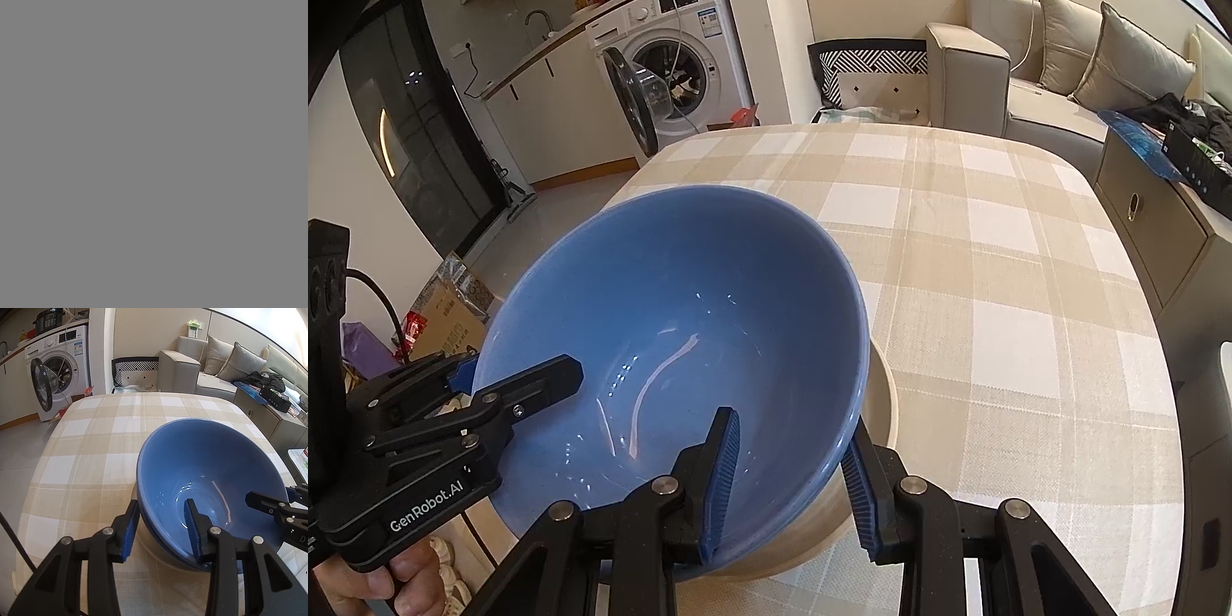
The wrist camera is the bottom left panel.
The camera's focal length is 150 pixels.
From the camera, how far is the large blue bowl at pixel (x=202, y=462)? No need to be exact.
Approximately 0.19 m

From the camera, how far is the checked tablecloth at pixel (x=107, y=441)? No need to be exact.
Approximately 0.33 m

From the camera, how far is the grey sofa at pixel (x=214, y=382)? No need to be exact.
Approximately 1.06 m

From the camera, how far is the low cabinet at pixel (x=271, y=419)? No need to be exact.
Approximately 0.55 m

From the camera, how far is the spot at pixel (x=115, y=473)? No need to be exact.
Approximately 0.27 m

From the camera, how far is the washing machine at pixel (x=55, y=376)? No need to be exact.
Approximately 0.75 m

